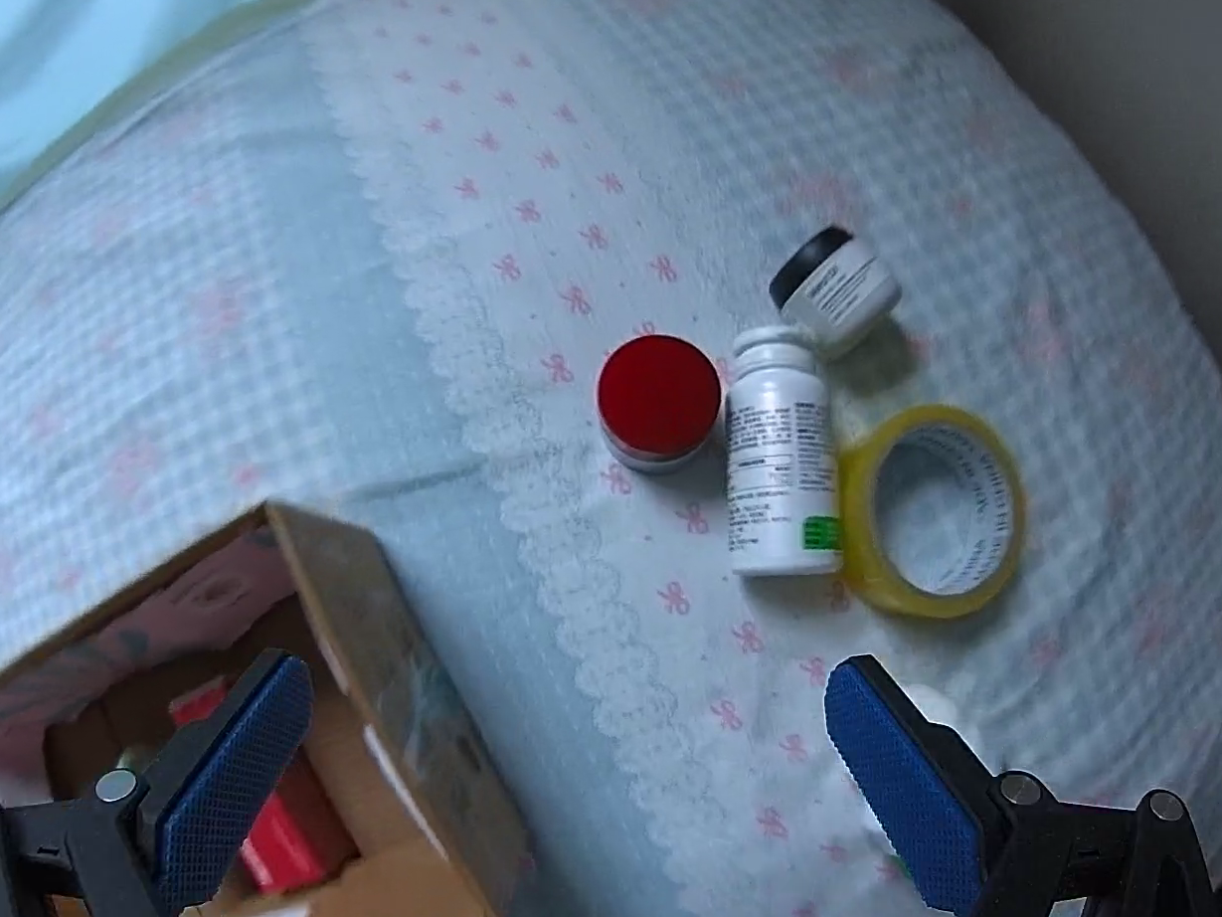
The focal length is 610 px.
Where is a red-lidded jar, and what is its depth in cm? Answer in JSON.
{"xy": [660, 396], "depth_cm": 22.3}
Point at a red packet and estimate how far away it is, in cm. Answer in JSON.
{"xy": [281, 844], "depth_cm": 20.6}
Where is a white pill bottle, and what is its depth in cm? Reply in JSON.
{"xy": [779, 472], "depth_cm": 21.9}
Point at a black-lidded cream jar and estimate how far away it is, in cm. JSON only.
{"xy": [836, 289], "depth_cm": 23.2}
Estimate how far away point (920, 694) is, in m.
0.23
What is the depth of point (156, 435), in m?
0.28
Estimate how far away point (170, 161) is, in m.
0.32
